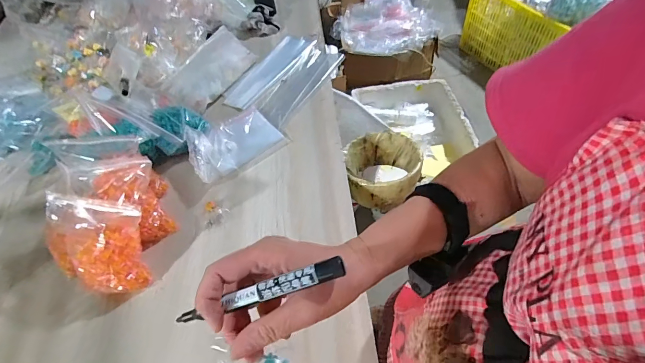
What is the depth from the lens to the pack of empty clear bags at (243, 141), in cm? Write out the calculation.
Opposite edges: (189, 161), (283, 134)
Physical size across the view ≈ 21.7 cm
Size in the image = √((283 - 189)² + (161 - 134)²) = 98 px
Focal length ≈ 340 px
Distance = focal length × physical size / size in the image = 340 × 21.7 / 98 = 75.3 cm
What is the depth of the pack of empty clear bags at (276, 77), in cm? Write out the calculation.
Opposite edges: (223, 104), (343, 56)
Physical size across the view ≈ 33.7 cm
Size in the image = √((343 - 223)² + (104 - 56)²) = 129 px
Distance = focal length × physical size / size in the image = 340 × 33.7 / 129 = 88.8 cm
